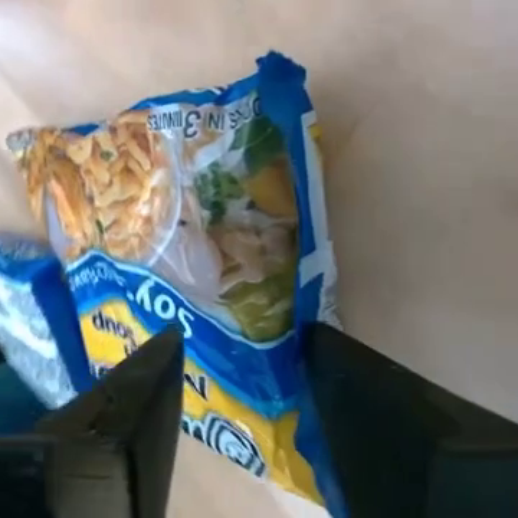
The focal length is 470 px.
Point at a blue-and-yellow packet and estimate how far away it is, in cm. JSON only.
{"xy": [174, 189], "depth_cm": 10.7}
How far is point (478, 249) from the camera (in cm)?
9.6
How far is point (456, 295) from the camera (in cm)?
10.2
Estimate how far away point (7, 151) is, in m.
0.246
